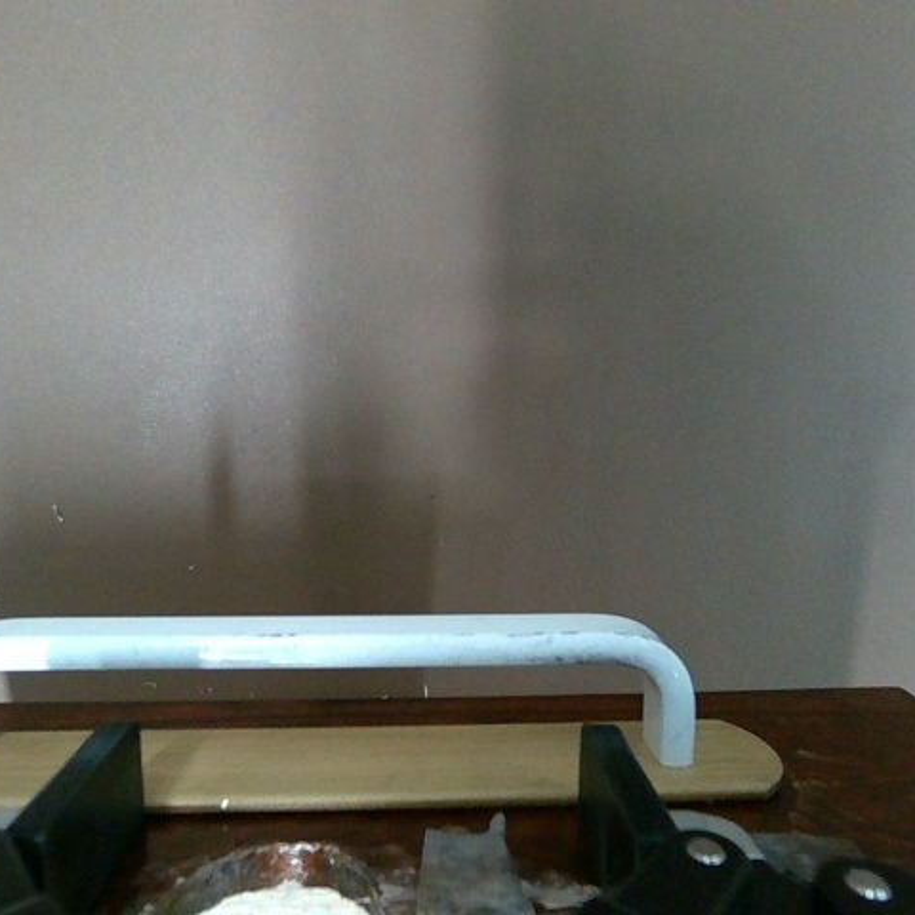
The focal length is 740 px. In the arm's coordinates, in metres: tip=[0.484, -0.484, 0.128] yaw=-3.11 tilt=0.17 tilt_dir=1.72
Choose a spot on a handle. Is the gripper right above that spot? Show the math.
Handle: at (290, 645)
Going straight down, the gripper lands at: (359, 744)
Gap right in the image ~ -0.013 m
Gap up in the image ~ 0.025 m
Image right, in the arm's axes = (cos(yaw), sin(yaw)) = (cos(-3.11), sin(-3.11)) = (-1.000, -0.032)
Image up, in the arm's axes = (-sin(yaw), cos(yaw)) = (0.032, -1.000)
Move = gap right * image right + gap up * image up = -0.013 * (-1.000, -0.032) + 0.025 * (0.032, -1.000) = (0.014, -0.025) m
Target = tip + move = (0.484, -0.484) + (0.014, -0.025) = (0.498, -0.509) m
Length of the move = sqrt(0.014**2 + (-0.025)**2) = 0.029 m
Lined up (within 0.02 m)? 0.029 >= 0.02, so no
